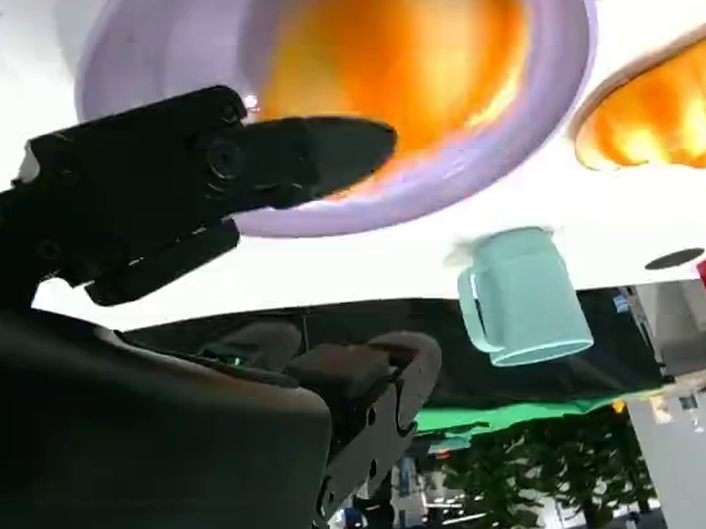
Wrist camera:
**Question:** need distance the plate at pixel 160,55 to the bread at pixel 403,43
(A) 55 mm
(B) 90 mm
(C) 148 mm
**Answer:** (B) 90 mm

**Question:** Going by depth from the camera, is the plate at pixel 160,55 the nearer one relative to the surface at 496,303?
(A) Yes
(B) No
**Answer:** (A) Yes

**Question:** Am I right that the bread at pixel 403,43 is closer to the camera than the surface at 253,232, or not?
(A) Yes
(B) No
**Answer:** (A) Yes

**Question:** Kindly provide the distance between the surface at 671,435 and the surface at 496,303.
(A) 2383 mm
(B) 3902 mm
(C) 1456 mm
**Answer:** (A) 2383 mm

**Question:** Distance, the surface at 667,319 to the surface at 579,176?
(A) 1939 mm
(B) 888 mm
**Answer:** (A) 1939 mm

